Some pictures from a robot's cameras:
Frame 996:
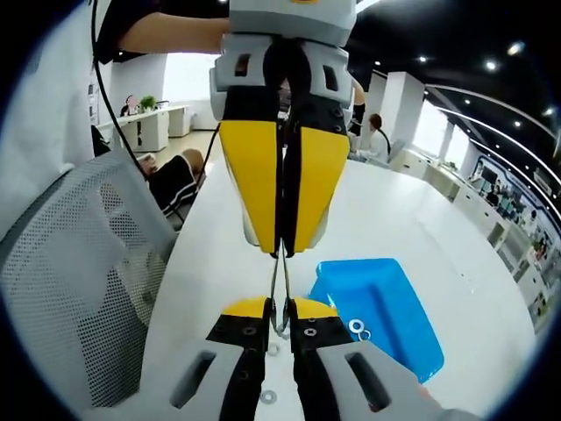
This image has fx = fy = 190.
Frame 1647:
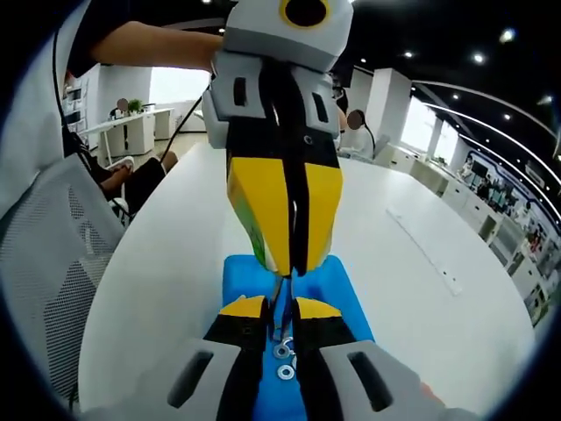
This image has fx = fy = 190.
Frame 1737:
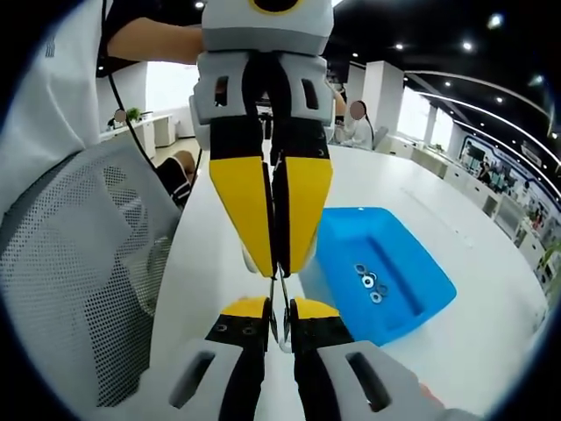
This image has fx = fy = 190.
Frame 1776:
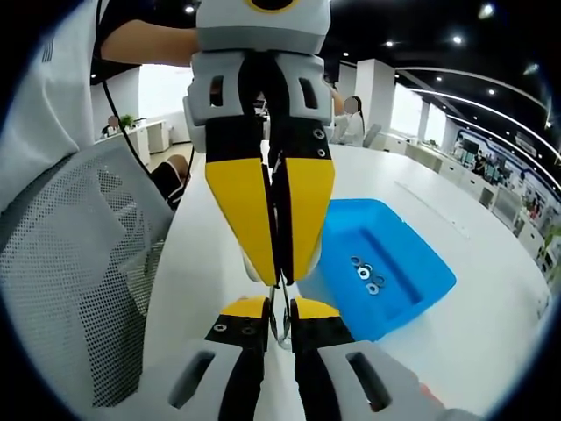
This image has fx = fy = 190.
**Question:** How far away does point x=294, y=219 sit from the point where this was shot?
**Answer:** 6.7cm

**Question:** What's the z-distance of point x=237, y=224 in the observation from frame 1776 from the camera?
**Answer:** 6.4cm

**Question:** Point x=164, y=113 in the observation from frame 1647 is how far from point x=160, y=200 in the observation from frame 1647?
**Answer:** 400.6cm

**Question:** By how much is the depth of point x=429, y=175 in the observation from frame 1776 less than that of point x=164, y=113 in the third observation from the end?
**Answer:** 222.2cm

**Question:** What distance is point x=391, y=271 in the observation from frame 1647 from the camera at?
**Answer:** 25.9cm

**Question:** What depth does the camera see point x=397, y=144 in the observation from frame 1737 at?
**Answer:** 284.3cm

